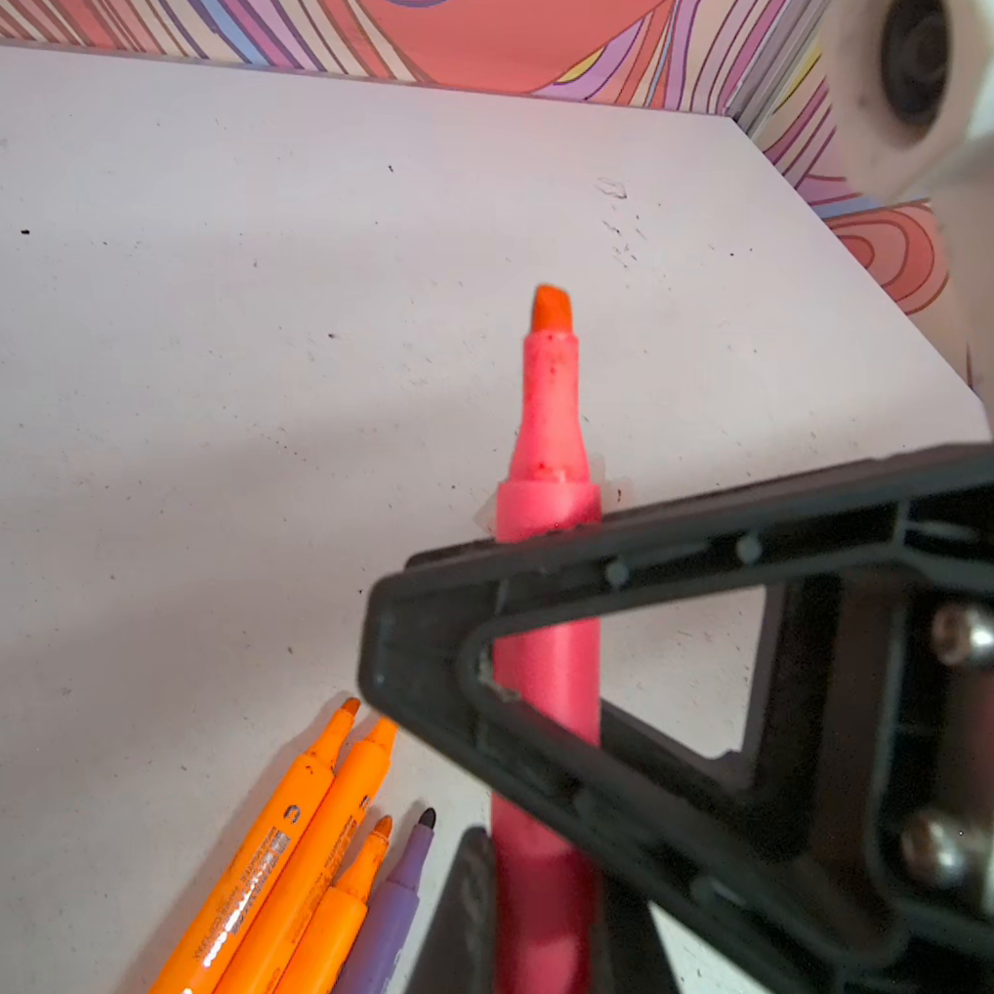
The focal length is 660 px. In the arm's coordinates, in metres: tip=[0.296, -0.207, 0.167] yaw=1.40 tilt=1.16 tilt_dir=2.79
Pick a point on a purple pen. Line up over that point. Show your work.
Purple pen: pixel (371, 968)
Spot straight below the gripper: (528, 876)
Error right in the image ≈ 0.007 m (measured in the arm's xy plane; from this camera angle, the point appears left of the landing spot)
Error up in the image ≈ -0.001 m
Image right, in the arm's axes = (cos(yaw), sin(yaw)) = (cos(1.40), sin(1.40)) = (0.170, 0.985)
Image up, in the arm's axes = (-sin(yaw), cos(yaw)) = (-0.985, 0.170)
Move = error right * image right + error up * image up = 0.007 * (0.170, 0.985) + (-0.001) * (-0.985, 0.170) = (0.002, 0.007) m
Target = tip + move = (0.296, -0.207) + (0.002, 0.007) = (0.298, -0.200) m
Distance to move = sqrt(0.002^2 + 0.007^2) = 0.007 m
Already lined up (within 0.02 m)? 0.007 < 0.02, so yes
